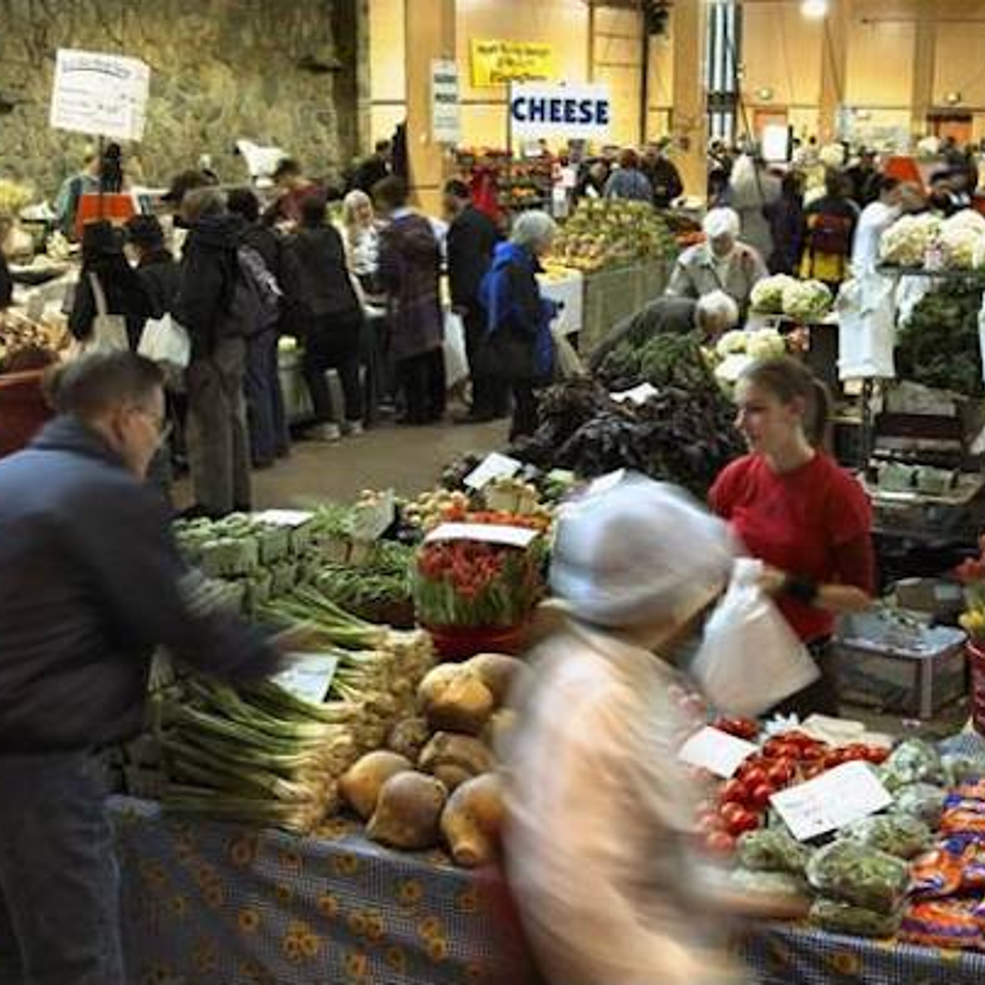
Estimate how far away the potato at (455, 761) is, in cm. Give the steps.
Edge pixels: (417, 760), (492, 760)
Real span ≈ 17.5 cm
Apparent span = 492 - 417 = 75 px
Focal length ≈ 1640 px
Depth = focal length · real span / apparent span = 1640 · 17.5 / 75 = 382.7 cm
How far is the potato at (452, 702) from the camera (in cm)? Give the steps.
Edge pixels: (417, 698), (494, 698)
Real span ≈ 18.7 cm
Apparent span = 494 - 417 = 77 px
Depth = focal length · real span / apparent span = 1640 · 18.7 / 77 = 398.3 cm
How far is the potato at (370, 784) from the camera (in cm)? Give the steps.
Edge pixels: (397, 752), (348, 807)
Real span ≈ 16.8 cm
Apparent span = √((397 - 348)² + (807 - 752)²) = 74 px
Depth = focal length · real span / apparent span = 1640 · 16.8 / 74 = 372.3 cm
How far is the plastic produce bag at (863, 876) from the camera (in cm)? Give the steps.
Edge pixels: (808, 861), (907, 888)
Real span ≈ 20.2 cm
Apparent span = √((907 - 808)² + (888 - 861)²) = 103 px
Depth = focal length · real span / apparent span = 1640 · 20.2 / 103 = 321.6 cm
